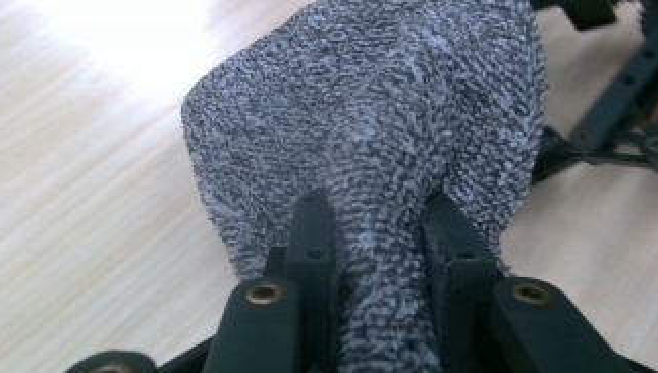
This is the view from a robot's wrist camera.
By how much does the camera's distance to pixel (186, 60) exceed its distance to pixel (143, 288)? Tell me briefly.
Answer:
Looks like 6.6 cm.
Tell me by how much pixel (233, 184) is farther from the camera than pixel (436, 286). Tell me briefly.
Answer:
Just about 4.4 cm.
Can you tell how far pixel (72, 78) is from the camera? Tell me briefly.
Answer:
Approximately 24.9 cm.
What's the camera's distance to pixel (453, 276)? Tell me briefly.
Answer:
It's about 6.5 cm away.
